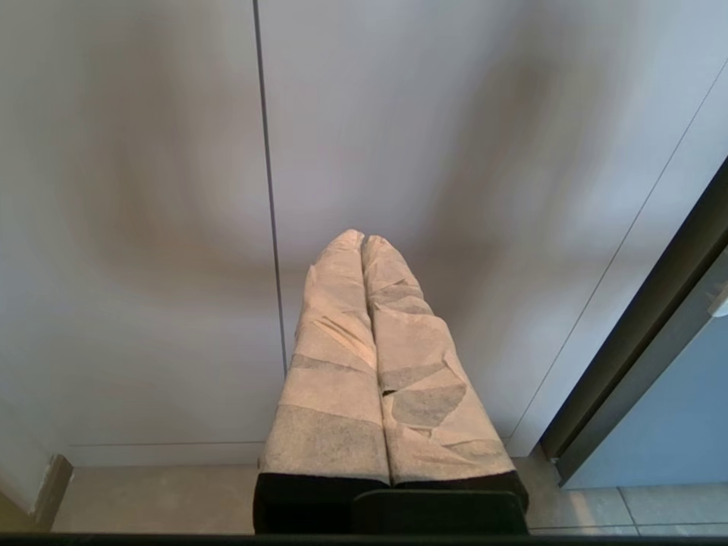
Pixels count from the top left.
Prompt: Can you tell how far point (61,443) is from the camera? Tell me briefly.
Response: Looks like 89.2 centimetres.

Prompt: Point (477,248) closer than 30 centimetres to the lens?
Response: Nope

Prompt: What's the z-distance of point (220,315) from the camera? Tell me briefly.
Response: It's roughly 69.2 centimetres from the lens.

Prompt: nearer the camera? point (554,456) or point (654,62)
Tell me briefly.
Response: Point (654,62).

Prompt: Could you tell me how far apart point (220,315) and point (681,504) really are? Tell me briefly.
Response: About 106.1 centimetres apart.

